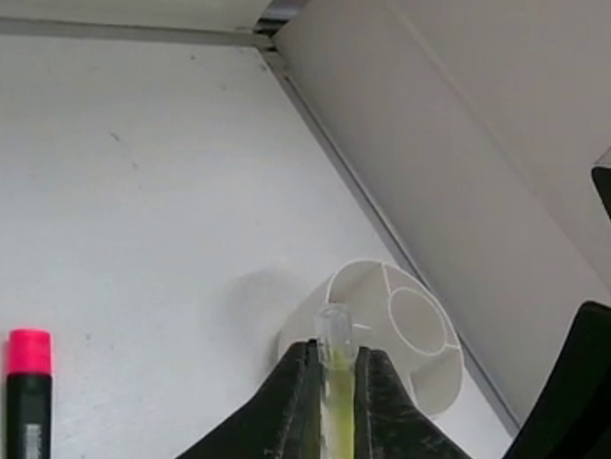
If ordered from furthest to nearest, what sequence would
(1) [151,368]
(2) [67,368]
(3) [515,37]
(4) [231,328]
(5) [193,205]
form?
1. (3) [515,37]
2. (5) [193,205]
3. (4) [231,328]
4. (1) [151,368]
5. (2) [67,368]

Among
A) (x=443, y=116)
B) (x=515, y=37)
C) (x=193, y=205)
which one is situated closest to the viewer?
(x=193, y=205)

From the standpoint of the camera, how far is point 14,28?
2.130 ft

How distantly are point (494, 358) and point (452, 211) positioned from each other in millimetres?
186

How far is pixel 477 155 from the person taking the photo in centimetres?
80.1

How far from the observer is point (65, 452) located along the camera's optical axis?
451 mm

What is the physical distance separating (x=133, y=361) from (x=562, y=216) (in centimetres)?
48.3

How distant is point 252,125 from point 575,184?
1.178 feet

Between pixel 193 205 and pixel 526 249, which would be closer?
pixel 193 205

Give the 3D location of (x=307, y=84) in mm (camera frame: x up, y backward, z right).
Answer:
(191, -935, 4)

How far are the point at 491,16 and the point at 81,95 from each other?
0.441m

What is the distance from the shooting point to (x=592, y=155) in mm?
713

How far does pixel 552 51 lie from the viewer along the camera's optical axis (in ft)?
2.385

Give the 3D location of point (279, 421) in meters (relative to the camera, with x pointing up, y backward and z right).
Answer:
(-0.028, -0.099, -0.004)

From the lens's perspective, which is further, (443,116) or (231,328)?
(443,116)

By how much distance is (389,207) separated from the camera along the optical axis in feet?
2.870

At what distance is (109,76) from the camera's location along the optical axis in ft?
2.243

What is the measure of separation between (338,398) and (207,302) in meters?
0.457

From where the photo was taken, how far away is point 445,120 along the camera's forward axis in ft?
2.697

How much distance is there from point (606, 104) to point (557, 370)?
0.573 metres

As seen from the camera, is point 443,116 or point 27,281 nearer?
point 27,281

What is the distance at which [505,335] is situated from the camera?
79.7cm

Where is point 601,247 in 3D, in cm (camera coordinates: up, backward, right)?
(-1.9, -71.7, 32.1)
